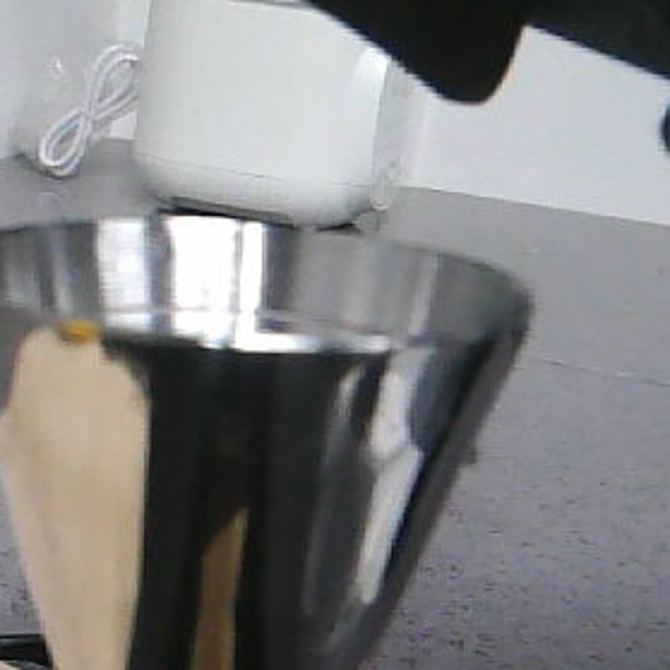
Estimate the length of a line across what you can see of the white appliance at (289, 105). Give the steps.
Physical size ~ 21.8 cm
Opposite edges: (139, 84), (408, 122)
Apparent size = sqrt((408 - 139)**2 + (122 - 84)**2) = 272 px
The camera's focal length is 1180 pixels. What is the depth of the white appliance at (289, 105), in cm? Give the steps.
Depth = focal length * physical size / apparent size = 1180 * 21.8 / 272 = 94.6 cm
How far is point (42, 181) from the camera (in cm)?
103.7
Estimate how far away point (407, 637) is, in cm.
37.7
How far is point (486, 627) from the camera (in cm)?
38.8
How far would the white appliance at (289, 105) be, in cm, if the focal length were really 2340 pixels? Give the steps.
Depth = focal length * physical size / apparent size = 2340 * 21.8 / 272 = 187.5 cm
